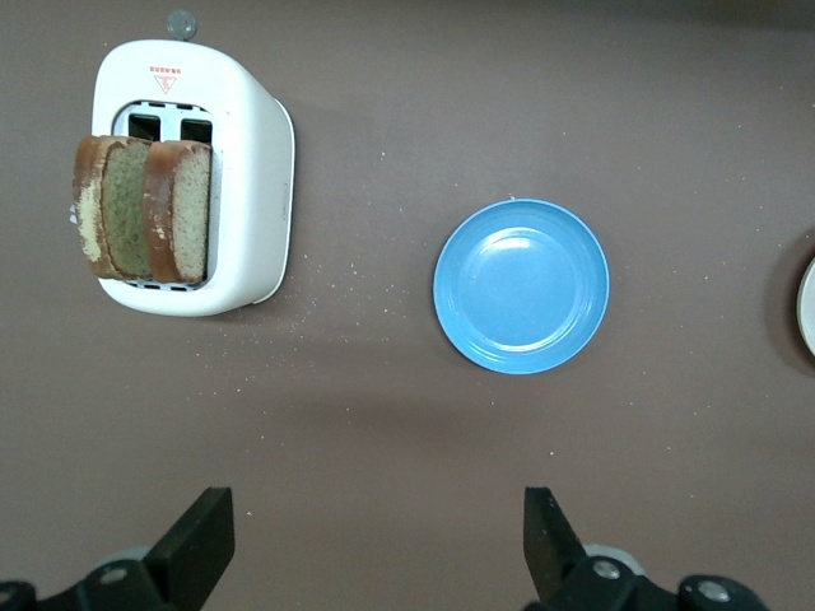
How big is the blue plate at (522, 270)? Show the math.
True size ≈ 19.8 cm
Edges: (434, 286), (609, 286)
Size in pixels = 609 - 434 = 175 px
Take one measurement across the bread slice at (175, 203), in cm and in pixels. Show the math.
True size ≈ 9.7 cm
Edges: (172, 281), (179, 141)
Size in pixels = √((179 - 172)² + (281 - 141)²) = 140 px
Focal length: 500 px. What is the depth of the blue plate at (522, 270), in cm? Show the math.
Depth = focal length · true size / size in pixels = 500 · 19.8 / 175 = 56.6 cm
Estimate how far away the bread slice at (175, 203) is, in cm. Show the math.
Depth = focal length · true size / size in pixels = 500 · 9.7 / 140 = 34.6 cm
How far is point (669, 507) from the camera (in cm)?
62.3
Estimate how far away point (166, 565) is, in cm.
11.3
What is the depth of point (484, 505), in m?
0.61
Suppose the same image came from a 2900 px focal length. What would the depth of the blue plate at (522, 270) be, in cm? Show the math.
Depth = focal length · true size / size in pixels = 2900 · 19.8 / 175 = 328.1 cm
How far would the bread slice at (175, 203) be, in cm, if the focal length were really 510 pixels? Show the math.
Depth = focal length · true size / size in pixels = 510 · 9.7 / 140 = 35.3 cm
